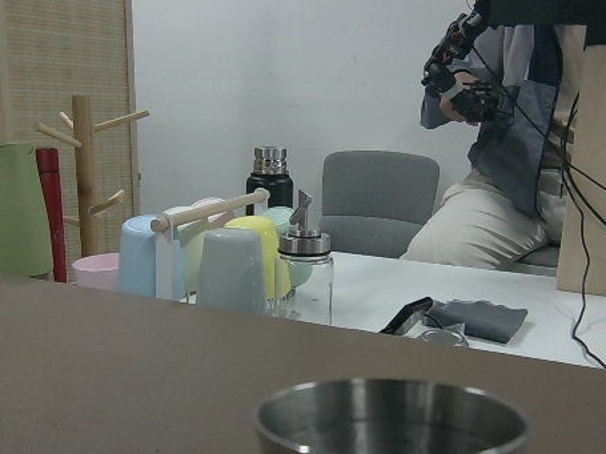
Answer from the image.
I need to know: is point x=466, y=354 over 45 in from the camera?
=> no
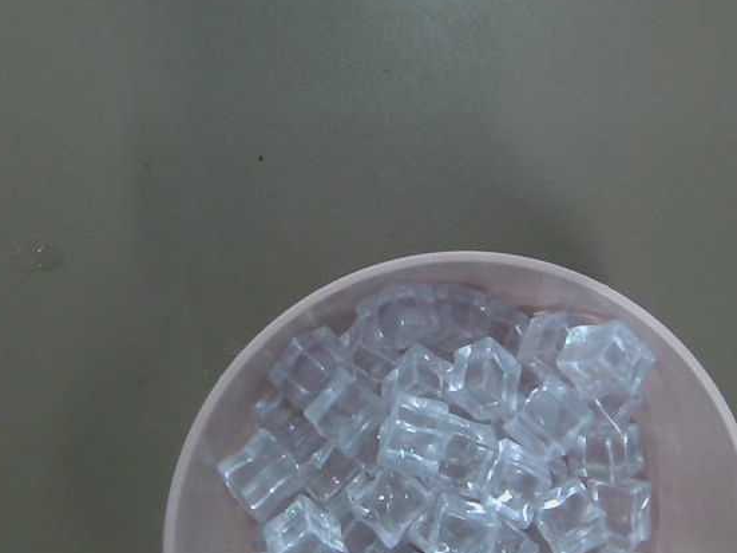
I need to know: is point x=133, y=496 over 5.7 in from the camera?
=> yes
